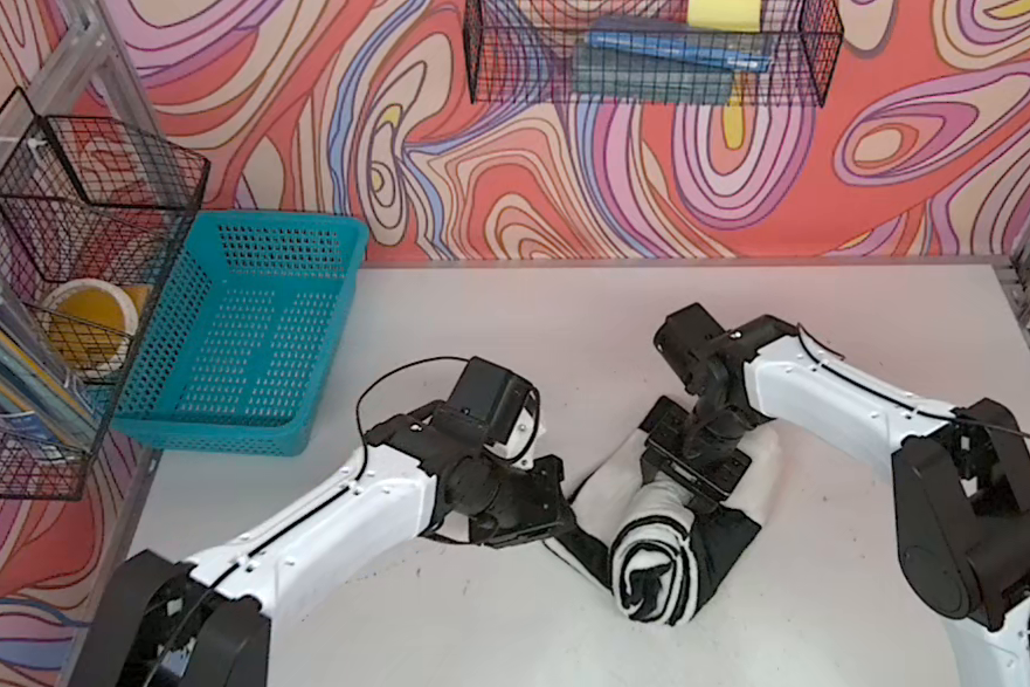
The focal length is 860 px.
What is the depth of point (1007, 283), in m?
1.226
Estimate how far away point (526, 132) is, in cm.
110.1
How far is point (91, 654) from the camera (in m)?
0.458
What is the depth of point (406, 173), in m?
1.153
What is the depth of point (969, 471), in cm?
61.2
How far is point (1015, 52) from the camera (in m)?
1.018
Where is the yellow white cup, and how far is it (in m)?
(91, 329), 0.716 m
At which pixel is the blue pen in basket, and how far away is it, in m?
(649, 45), 0.894 m
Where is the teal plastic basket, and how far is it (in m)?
(236, 351), 1.129 m
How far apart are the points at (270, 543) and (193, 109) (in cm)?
75.1
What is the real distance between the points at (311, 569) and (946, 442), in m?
0.427
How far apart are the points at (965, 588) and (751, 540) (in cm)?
38.6
